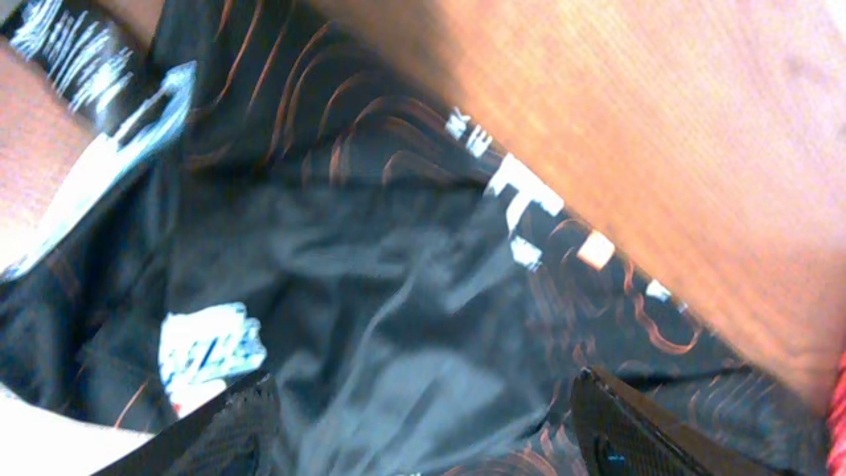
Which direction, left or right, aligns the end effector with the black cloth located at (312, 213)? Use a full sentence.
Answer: For alignment with the black cloth located at (312, 213), the direction of travel is left.
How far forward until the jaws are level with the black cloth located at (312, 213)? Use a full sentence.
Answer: Projected onto the approach axis, the distance from the fingertips to the black cloth located at (312, 213) comes to 10.6 centimetres.
